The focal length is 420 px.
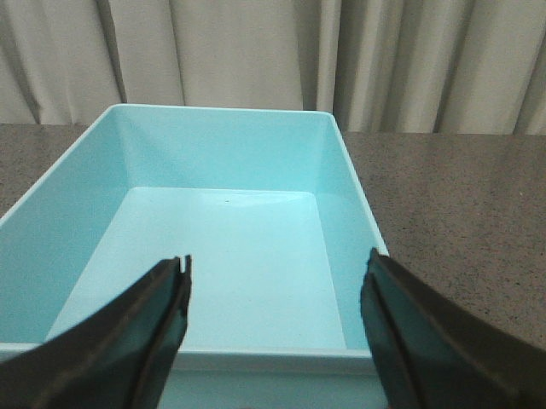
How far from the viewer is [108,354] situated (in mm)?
72

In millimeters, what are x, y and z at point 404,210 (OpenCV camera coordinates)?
(153, 30, 489)

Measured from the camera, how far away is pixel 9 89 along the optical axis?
62.6cm

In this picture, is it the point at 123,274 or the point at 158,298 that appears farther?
the point at 123,274

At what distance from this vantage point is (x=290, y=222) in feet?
1.482

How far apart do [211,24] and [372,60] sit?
0.246m

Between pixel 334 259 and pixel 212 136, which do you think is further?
pixel 212 136

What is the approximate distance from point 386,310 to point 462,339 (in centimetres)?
2.8

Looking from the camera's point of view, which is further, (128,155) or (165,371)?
(128,155)

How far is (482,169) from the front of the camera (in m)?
0.593

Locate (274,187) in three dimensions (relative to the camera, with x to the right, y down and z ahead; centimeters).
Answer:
(0.1, 0.2, 50.2)

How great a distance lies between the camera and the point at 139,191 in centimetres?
49.4

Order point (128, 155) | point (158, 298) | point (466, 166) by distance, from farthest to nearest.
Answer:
point (466, 166), point (128, 155), point (158, 298)

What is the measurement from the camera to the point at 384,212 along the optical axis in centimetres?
48.4

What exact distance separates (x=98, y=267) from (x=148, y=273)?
31.0 cm

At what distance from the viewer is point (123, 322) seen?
0.259ft

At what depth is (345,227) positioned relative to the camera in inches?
13.18

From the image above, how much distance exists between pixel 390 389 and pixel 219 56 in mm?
580

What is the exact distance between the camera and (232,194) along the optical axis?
0.496 metres

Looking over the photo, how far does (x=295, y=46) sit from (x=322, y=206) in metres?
0.285

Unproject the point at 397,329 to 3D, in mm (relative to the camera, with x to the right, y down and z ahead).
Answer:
(28, 32, 93)

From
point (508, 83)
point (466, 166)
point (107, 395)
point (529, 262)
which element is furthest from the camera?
point (508, 83)

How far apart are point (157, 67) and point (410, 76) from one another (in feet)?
1.286
